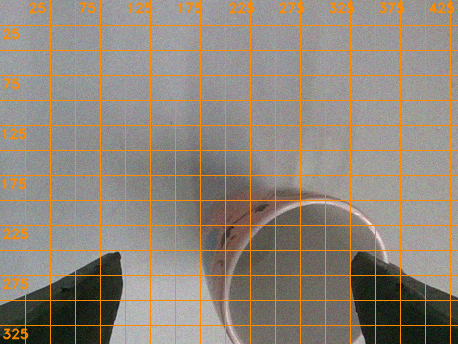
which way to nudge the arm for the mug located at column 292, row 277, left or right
right
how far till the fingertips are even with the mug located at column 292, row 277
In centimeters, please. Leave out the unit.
4.0
